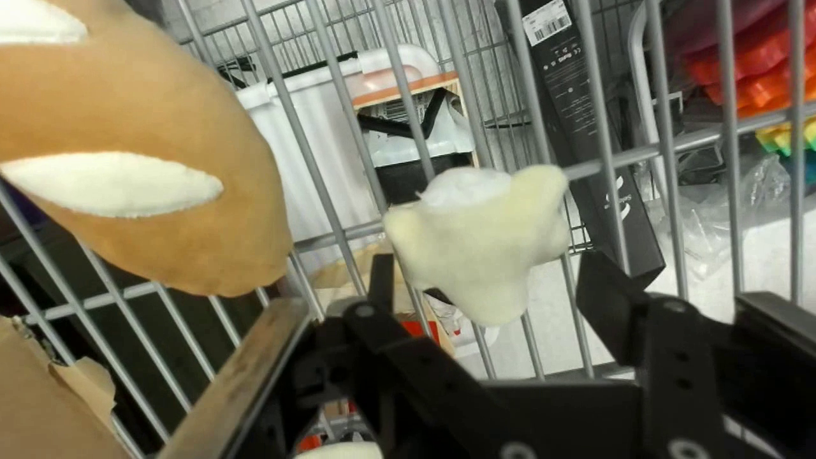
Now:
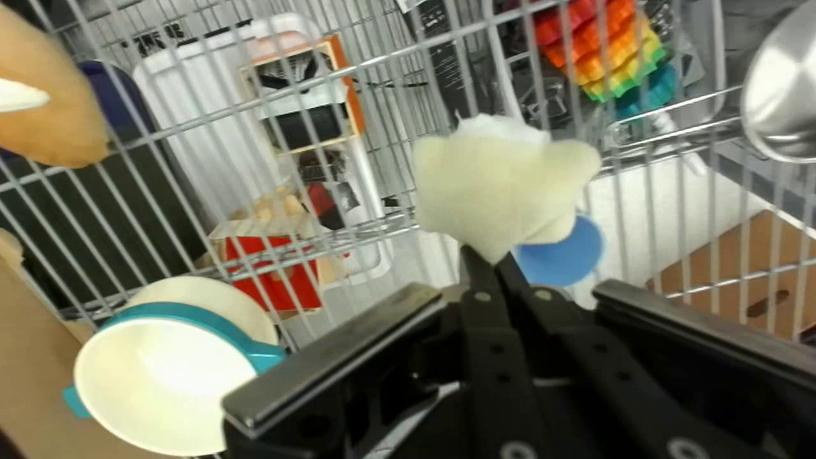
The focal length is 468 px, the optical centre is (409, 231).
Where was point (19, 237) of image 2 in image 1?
[112, 368]
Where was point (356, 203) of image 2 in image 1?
hidden
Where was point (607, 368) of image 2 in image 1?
on the gripper
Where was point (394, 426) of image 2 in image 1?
on the gripper
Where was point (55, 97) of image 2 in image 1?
[232, 187]
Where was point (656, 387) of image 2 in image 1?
on the gripper
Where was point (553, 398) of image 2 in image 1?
on the gripper
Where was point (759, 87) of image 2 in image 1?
out of view
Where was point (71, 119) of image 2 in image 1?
[254, 223]
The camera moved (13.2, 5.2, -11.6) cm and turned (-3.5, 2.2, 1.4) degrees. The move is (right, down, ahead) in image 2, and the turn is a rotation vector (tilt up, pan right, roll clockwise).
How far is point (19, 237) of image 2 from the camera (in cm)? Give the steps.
Same point in image 1: (112, 368)
Lens distortion: small
Corrected for the turn = (112, 368) rotated by (3.5, -2.2, -1.4) degrees = (95, 348)
Disparity in y = 348 − 237 = 111 px
Pixels from centre = 348 − 231 = 117 px
Depth = (focal length × move down − pixels from centre × move ahead) / disparity = (468 × 5.2 − 117 × (-11.6)) / 111 = (2433.6 − (-1357.2)) / 111 = 3790.8 / 111 = 34.2 cm
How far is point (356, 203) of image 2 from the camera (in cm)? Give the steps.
Same point in image 1: hidden, so can't triangulate
Depth ≈ 76.3 cm
